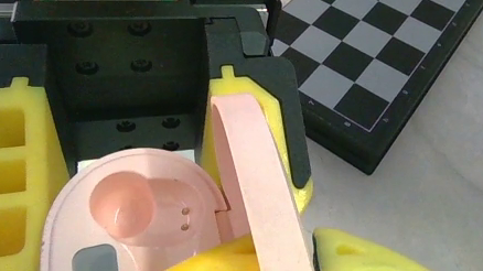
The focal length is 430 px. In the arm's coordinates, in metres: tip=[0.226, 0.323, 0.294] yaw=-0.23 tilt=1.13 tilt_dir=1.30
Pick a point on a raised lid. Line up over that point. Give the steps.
Raised lid: at (261, 198)
Spot straight below the gripper: (297, 252)
Offset right in the image ≈ -0.007 m
Offset up in the image ≈ -0.001 m
Image right, in the arm's axes = (cos(yaw), sin(yaw)) = (cos(-0.23), sin(-0.23)) = (0.974, -0.228)
Image up, in the arm's axes = (-sin(yaw), cos(yaw)) = (0.228, 0.974)
Move = offset right × image right + offset up × image up = -0.007 × (0.974, -0.228) + (-0.001) × (0.228, 0.974) = (-0.007, 0.001) m
New position = tip + move = (0.226, 0.323) + (-0.007, 0.001) = (0.219, 0.324) m
Length of the move = √((-0.007)² + 0.001²) = 0.007 m
Lined up before moving (within 0.02 m)? 0.007 < 0.02, so yes
